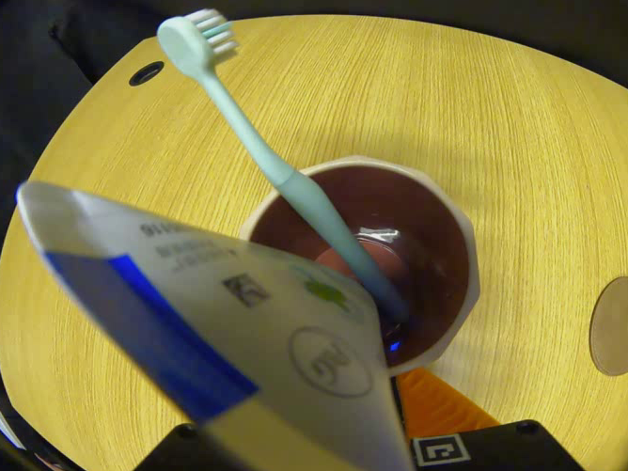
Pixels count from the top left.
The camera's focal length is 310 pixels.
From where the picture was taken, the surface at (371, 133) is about 0.281m away.
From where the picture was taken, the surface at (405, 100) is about 0.292m away.
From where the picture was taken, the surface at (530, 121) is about 0.254m away.
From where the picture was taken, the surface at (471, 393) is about 0.186m away.
